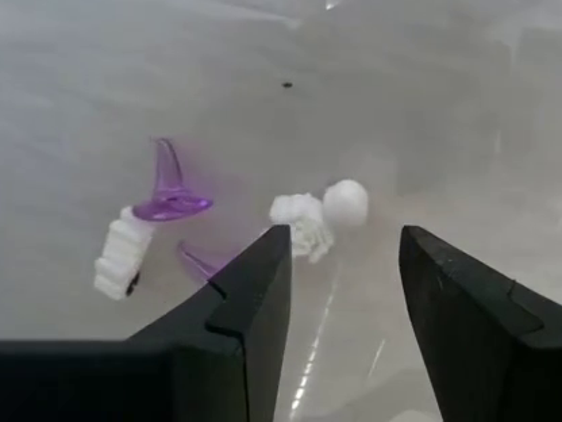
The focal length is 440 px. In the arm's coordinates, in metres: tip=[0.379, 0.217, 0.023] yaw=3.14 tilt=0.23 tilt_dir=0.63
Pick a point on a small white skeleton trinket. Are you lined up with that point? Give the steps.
Small white skeleton trinket: pixel (320, 217)
Going straight down, the gripper lands at: (365, 212)
Gap right in the image: about -0.012 m
Gap up in the image: about -0.002 m
Image right, in the arm's axes = (cos(yaw), sin(yaw)) = (cos(3.14), sin(3.14)) = (-1.000, 0.002)
Image up, in the arm's axes = (-sin(yaw), cos(yaw)) = (-0.002, -1.000)
Move = gap right * image right + gap up * image up = -0.012 * (-1.000, 0.002) + (-0.002) * (-0.002, -1.000) = (0.012, 0.002) m
Goal = tip + move = (0.379, 0.217) + (0.012, 0.002) = (0.391, 0.219) m
Distance to move = sqrt(0.012^2 + 0.002^2) = 0.012 m
Lined up (within 0.02 m)? 0.012 < 0.02, so yes
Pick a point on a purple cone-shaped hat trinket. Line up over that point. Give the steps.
Purple cone-shaped hat trinket: pixel (166, 188)
Going straight down, the gripper lands at: (365, 212)
Gap right in the image: about -0.059 m
Gap up in the image: about 0.002 m
Image right, in the arm's axes = (cos(yaw), sin(yaw)) = (cos(3.14), sin(3.14)) = (-1.000, 0.002)
Image up, in the arm's axes = (-sin(yaw), cos(yaw)) = (-0.002, -1.000)
Move = gap right * image right + gap up * image up = -0.059 * (-1.000, 0.002) + 0.002 * (-0.002, -1.000) = (0.059, -0.002) m
Goal = tip + move = (0.379, 0.217) + (0.059, -0.002) = (0.438, 0.215) m
Distance to move = sqrt(0.059^2 + (-0.002)^2) = 0.059 m
Lined up before moving (within 0.02 m)? 0.059 >= 0.02, so no
